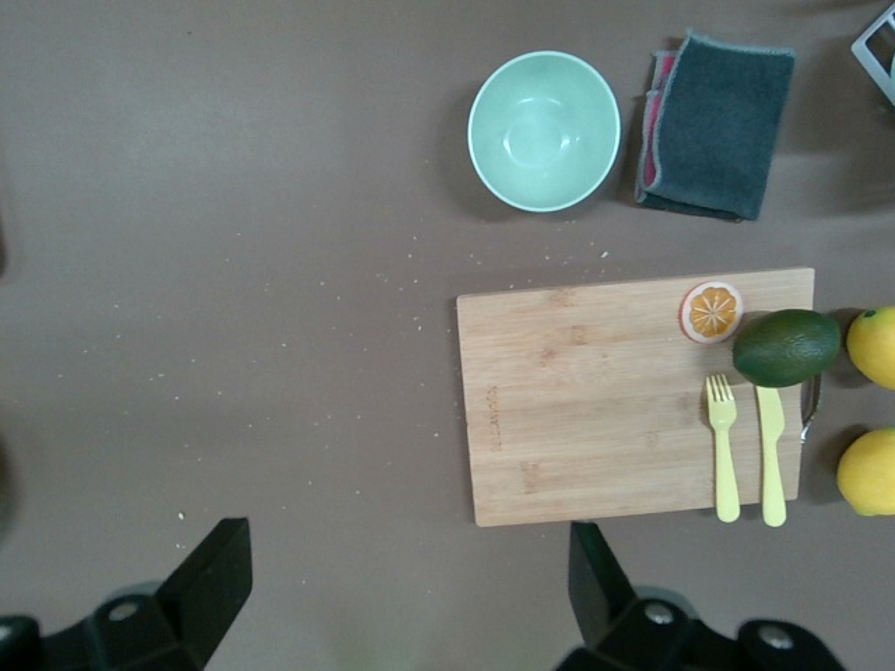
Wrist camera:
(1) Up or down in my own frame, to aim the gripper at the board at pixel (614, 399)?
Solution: down
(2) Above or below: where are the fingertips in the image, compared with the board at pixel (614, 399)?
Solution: below
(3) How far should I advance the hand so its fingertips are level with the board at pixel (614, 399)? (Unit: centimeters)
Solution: 34.9
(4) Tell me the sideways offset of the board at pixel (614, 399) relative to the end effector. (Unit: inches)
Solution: right by 6.7
